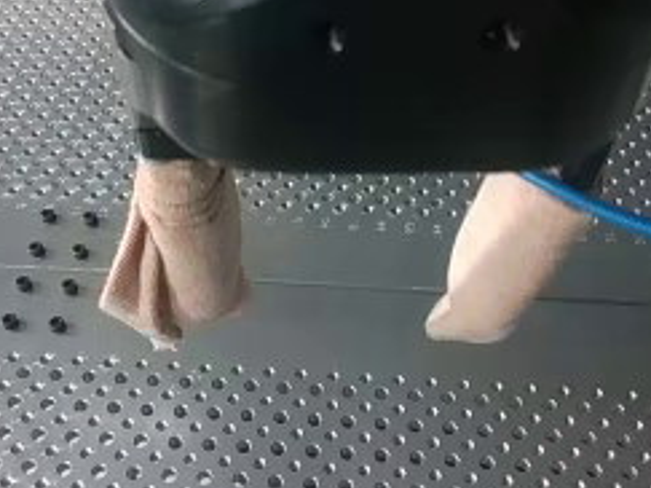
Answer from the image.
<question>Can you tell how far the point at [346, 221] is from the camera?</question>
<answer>58.6 cm.</answer>
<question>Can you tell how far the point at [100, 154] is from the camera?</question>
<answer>62.5 cm.</answer>
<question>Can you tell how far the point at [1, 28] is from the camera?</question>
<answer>72.2 cm.</answer>
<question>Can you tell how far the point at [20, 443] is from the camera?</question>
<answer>47.0 cm.</answer>
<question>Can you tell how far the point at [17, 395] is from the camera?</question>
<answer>49.1 cm.</answer>
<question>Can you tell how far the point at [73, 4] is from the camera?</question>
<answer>74.6 cm.</answer>
